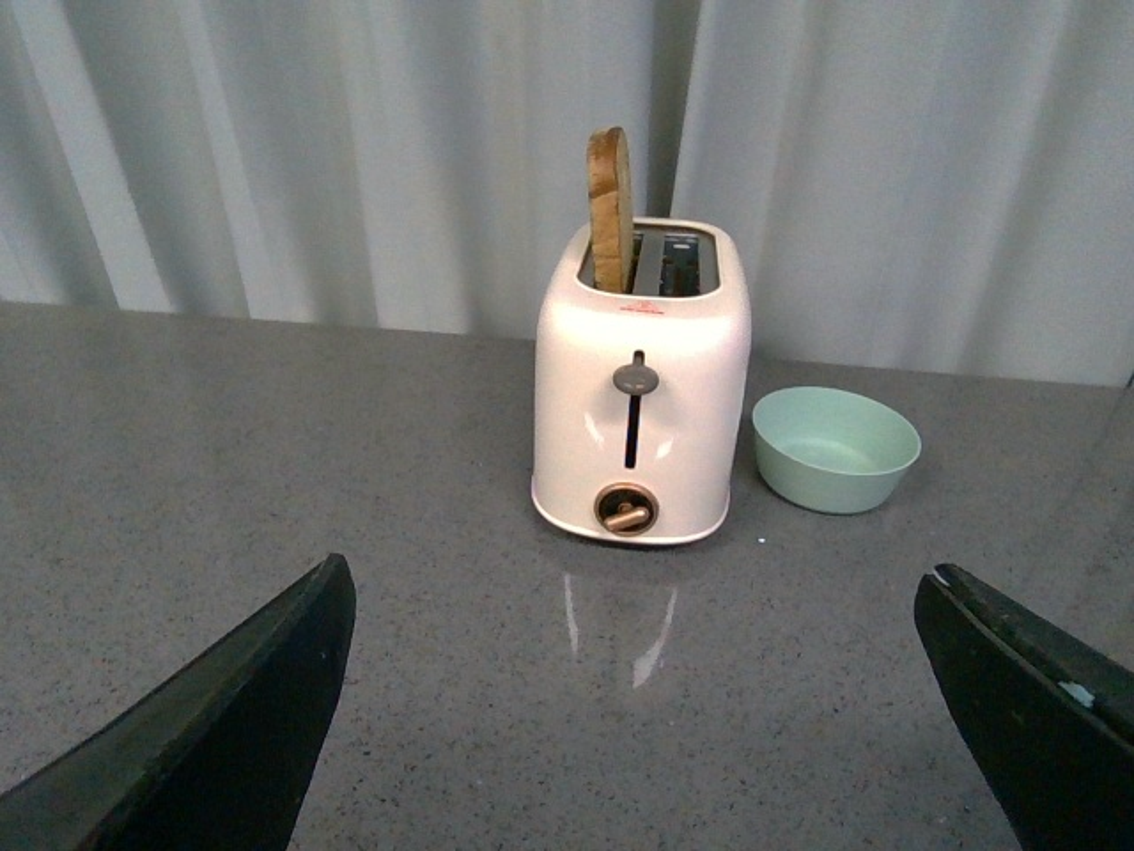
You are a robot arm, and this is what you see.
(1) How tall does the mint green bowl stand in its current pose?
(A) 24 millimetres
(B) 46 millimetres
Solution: (B)
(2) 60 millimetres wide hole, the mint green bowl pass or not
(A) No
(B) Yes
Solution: (A)
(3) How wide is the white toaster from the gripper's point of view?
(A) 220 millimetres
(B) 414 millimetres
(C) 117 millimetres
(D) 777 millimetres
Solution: (C)
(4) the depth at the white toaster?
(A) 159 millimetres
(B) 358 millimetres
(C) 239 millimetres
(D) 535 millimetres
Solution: (B)
